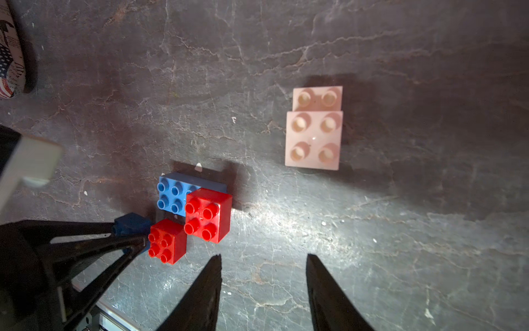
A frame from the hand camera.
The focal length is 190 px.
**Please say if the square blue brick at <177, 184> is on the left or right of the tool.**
Left

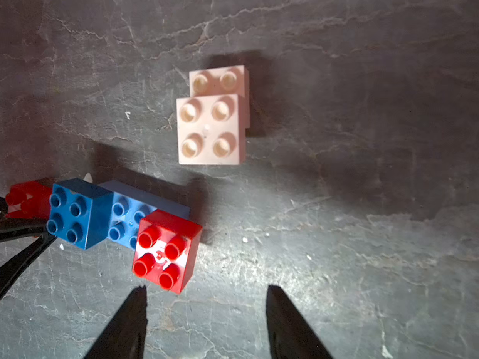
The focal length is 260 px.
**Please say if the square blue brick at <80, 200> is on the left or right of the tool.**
Left

